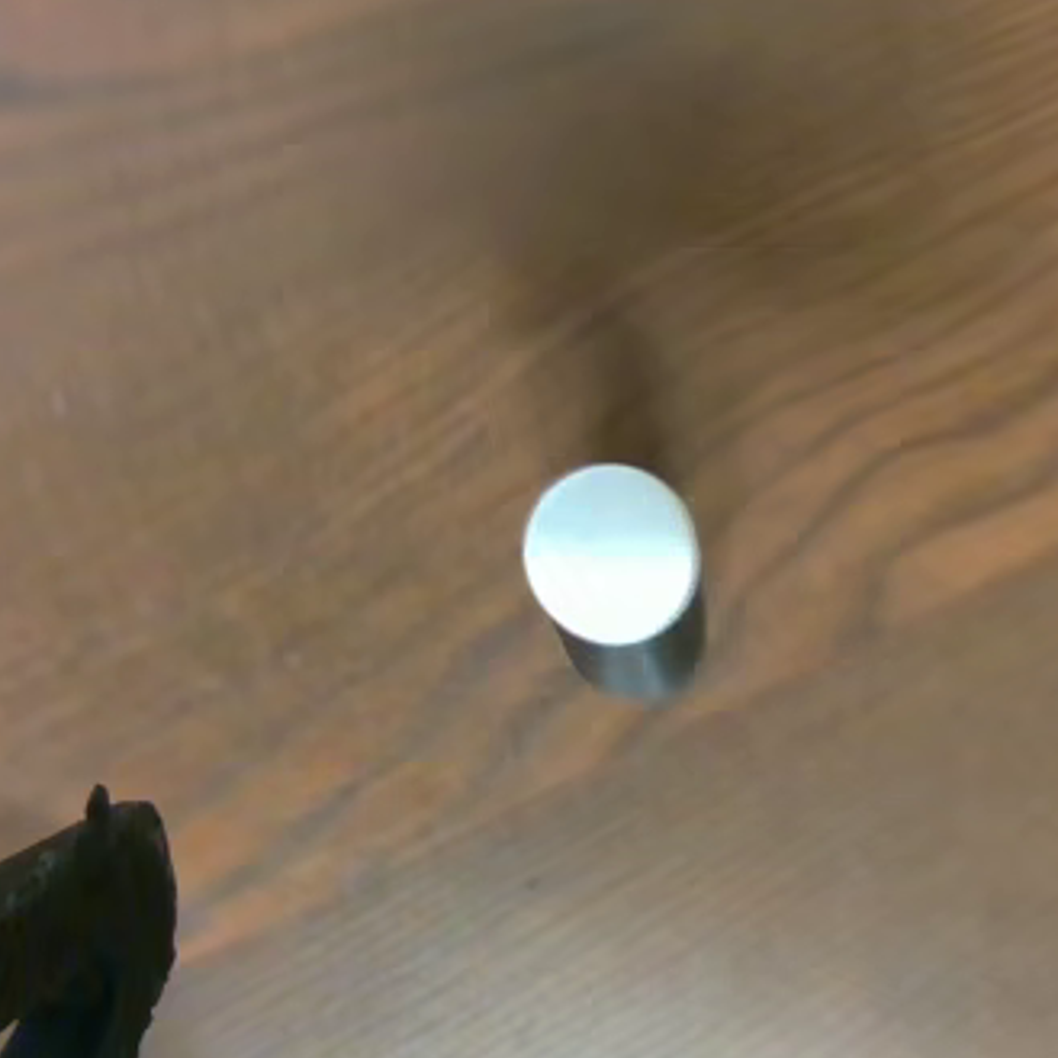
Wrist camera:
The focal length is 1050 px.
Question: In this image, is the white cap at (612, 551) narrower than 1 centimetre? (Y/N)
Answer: N

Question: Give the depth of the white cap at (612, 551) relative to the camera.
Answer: 6.9 inches

